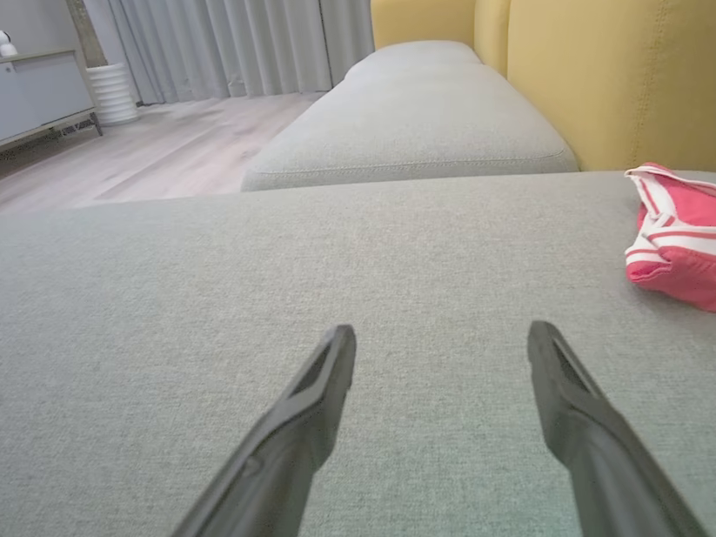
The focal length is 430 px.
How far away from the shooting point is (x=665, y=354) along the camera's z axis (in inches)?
7.74

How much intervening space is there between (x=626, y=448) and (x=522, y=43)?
140.4 centimetres

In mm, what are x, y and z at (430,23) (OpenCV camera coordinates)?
(445, -1497, 2680)

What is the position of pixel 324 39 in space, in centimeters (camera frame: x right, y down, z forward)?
(-25.1, -186.2, 372.5)

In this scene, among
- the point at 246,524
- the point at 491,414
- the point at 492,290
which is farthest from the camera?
the point at 492,290

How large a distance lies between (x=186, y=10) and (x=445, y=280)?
4252mm

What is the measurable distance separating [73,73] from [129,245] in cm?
320.5

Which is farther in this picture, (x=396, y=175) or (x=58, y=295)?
(x=396, y=175)

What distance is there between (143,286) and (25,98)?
2957mm

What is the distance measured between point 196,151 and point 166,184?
51.9 cm

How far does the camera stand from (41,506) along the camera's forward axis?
19.7 cm

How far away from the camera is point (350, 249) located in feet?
1.077

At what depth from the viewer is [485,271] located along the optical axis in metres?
0.279

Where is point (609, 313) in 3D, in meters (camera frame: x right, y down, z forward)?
(0.145, 0.025, 0.226)

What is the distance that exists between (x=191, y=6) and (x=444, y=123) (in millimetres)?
3757

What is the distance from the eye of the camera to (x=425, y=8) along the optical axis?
2649 millimetres

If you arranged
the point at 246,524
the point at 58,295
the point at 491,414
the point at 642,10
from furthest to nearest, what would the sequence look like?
the point at 642,10 → the point at 58,295 → the point at 491,414 → the point at 246,524

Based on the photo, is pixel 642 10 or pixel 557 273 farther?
pixel 642 10

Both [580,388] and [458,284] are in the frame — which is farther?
[458,284]

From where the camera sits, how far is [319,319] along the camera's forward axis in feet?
0.856

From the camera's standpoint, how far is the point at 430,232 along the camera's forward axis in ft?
1.102

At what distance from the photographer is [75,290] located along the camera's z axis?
13.35 inches

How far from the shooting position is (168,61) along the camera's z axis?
3.992 meters
